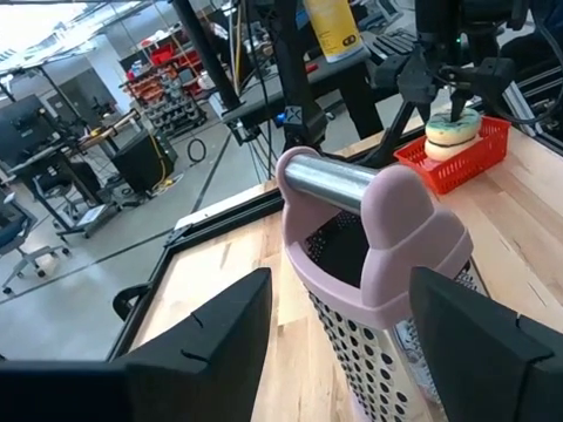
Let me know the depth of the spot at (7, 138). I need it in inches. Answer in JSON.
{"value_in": 151.5}
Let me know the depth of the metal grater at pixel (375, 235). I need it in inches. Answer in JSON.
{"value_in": 7.3}
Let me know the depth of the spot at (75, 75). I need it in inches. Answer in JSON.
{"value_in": 194.8}
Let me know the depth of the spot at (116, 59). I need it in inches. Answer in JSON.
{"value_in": 201.5}
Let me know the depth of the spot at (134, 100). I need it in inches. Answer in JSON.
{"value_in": 208.9}
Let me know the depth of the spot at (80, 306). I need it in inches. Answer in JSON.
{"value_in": 118.3}
